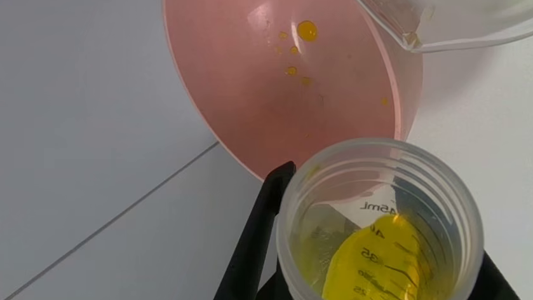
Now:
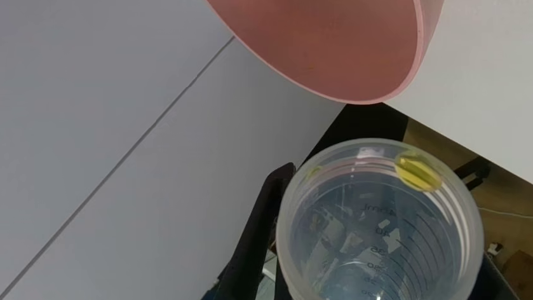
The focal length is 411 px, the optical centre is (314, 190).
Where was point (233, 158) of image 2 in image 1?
[189, 273]
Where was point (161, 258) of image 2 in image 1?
out of view
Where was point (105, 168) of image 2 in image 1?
[48, 263]
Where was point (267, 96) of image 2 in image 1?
[234, 213]
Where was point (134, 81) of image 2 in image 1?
[103, 175]
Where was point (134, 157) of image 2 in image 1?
[83, 255]
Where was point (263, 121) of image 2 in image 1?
[226, 238]
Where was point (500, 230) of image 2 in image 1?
out of view
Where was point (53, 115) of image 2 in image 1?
[6, 196]
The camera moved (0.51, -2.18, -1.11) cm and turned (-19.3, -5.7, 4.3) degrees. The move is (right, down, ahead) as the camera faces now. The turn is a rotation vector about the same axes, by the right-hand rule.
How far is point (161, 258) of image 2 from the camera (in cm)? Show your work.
Match in image 1: out of view, so can't triangulate
Estimated depth ~ 50.5 cm
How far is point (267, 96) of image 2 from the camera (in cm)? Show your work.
Match in image 1: (234, 213)
Lens distortion: small
With the camera's turn undone = (234, 213) rotated by (19.3, 5.7, -4.3) degrees = (271, 77)
Disparity in y = 77 - 96 = -19 px
Pixels from centre = 77 - 190 = -113 px
Depth = (focal length * move down - pixels from centre * move ahead) / disparity = (411 * (-2.18) - (-113) * (-1.11)) / (-19) = (-895.98 - 125.43) / (-19) = -1021.41 / (-19) = 53.8 cm
